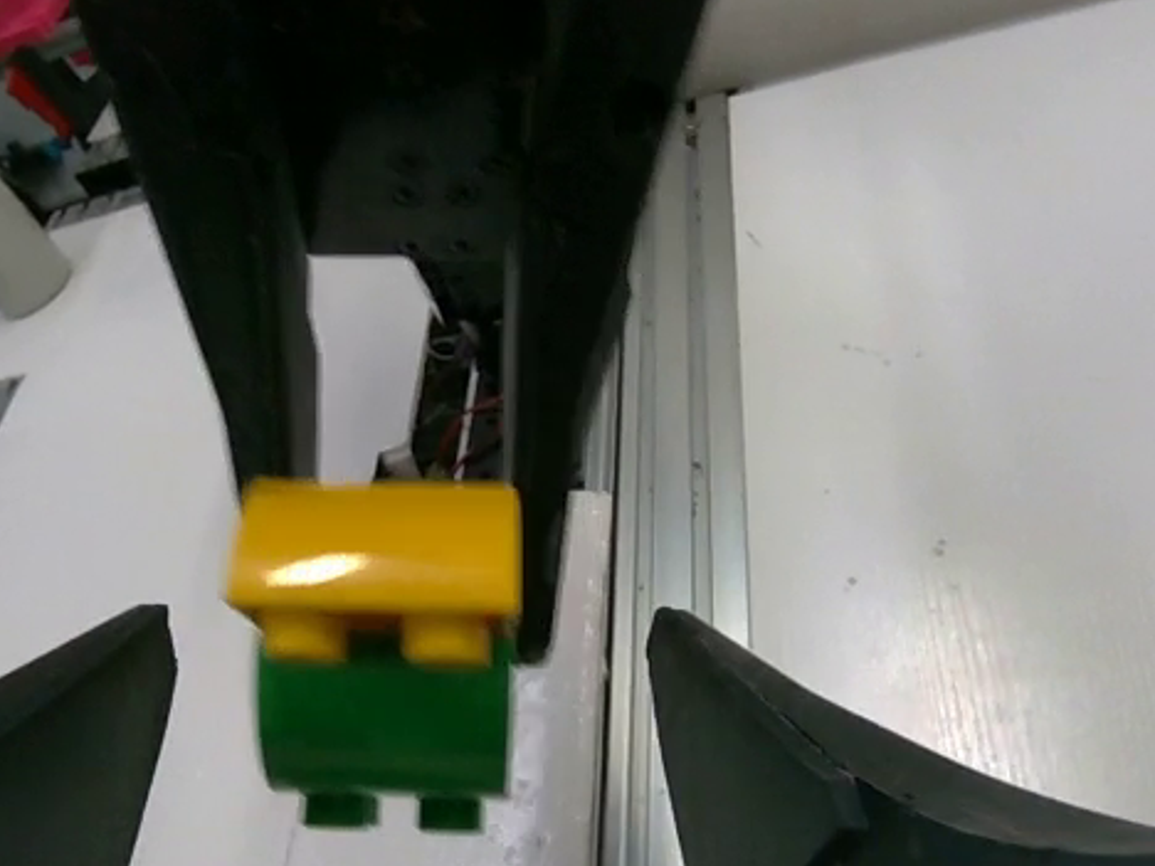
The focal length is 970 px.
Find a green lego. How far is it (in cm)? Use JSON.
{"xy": [366, 726], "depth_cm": 12.0}
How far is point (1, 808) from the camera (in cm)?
9.2
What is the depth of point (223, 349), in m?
0.132
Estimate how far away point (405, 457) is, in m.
0.591
